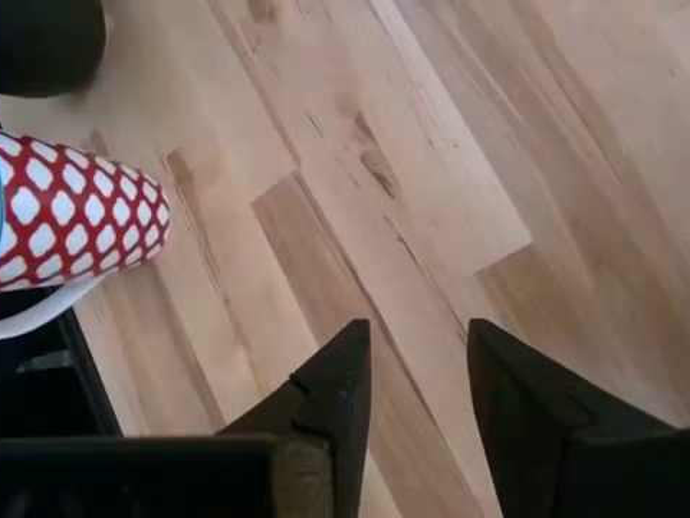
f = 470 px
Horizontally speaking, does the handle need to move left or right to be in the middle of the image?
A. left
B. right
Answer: B
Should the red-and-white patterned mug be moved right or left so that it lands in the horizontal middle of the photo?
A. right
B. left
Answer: A
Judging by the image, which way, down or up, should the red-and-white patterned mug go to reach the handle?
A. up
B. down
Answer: B
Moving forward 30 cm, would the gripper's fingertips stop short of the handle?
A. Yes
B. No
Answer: B
